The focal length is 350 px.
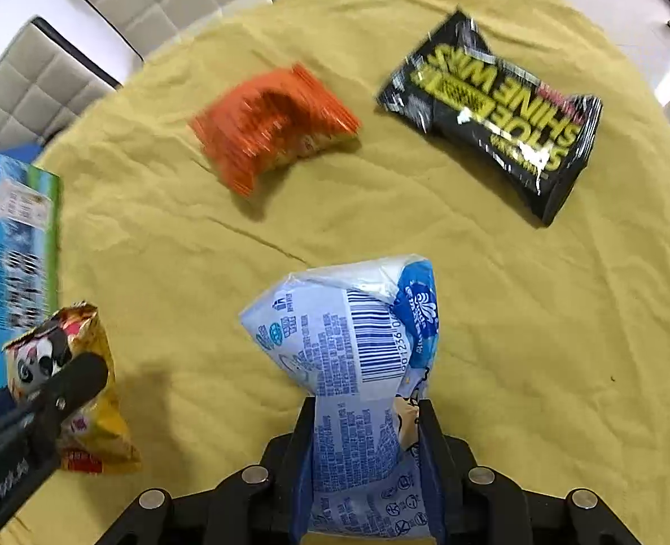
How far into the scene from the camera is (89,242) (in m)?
0.217

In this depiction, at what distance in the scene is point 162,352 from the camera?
0.183 metres

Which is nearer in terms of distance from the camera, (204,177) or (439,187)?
(439,187)

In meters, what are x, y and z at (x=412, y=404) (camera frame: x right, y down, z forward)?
(0.023, 0.039, 0.097)

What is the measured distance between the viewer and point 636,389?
10.9 centimetres

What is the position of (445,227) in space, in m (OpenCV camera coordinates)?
(0.049, -0.021, 0.150)

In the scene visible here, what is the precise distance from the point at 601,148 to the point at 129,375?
30.3 centimetres

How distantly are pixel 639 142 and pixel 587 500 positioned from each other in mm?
184

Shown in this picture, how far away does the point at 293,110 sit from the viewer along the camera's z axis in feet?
0.527

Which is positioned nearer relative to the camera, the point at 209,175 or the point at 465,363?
the point at 465,363

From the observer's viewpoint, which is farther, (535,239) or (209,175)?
(209,175)

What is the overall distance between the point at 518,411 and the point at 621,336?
6.2 cm

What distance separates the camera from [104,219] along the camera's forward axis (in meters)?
0.215

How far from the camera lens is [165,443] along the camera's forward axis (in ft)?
0.568

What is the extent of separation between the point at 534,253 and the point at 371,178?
0.276ft

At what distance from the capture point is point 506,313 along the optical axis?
0.135 m

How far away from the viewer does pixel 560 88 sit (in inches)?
5.66

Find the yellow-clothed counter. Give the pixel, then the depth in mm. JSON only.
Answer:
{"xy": [567, 332], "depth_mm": 125}
